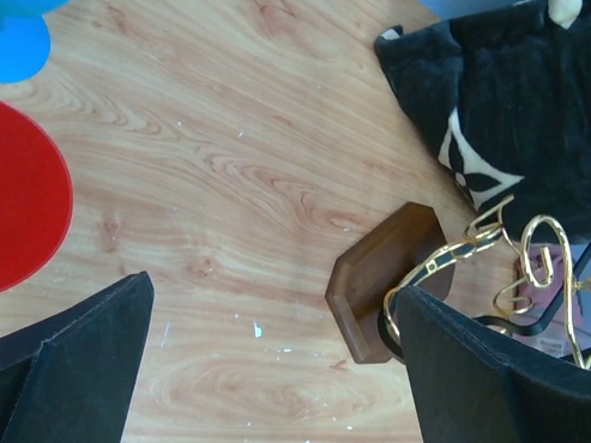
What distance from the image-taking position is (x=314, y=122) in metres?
0.52

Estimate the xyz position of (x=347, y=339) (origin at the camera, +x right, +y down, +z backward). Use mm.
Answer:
(57, 131, -519)

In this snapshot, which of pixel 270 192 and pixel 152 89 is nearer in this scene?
pixel 152 89

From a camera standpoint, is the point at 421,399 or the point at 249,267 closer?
the point at 421,399

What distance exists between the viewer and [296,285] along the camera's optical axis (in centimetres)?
48.5

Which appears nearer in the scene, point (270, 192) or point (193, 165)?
point (193, 165)

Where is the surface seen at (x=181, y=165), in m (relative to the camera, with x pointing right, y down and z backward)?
(-0.102, -0.050, -0.416)

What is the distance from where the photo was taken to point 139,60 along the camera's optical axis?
40.0 cm

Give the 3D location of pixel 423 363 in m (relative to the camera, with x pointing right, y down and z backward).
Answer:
(0.033, 0.037, -0.121)

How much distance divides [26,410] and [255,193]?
39.4cm

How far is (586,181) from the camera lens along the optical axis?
517mm

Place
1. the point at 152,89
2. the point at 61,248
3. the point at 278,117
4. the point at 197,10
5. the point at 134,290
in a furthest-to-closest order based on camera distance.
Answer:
the point at 278,117 > the point at 197,10 > the point at 152,89 > the point at 61,248 > the point at 134,290

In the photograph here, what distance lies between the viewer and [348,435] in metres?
0.51

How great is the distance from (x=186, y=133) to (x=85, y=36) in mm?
112

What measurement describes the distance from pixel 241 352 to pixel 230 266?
3.23 inches

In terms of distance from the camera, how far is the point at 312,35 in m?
0.53

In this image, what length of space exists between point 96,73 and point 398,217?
37.4 centimetres

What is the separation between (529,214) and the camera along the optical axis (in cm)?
57.9

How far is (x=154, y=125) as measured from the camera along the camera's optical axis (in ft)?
1.32

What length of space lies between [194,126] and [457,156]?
328 mm

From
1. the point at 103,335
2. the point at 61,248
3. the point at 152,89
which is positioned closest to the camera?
the point at 103,335

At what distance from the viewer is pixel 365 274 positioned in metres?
0.53
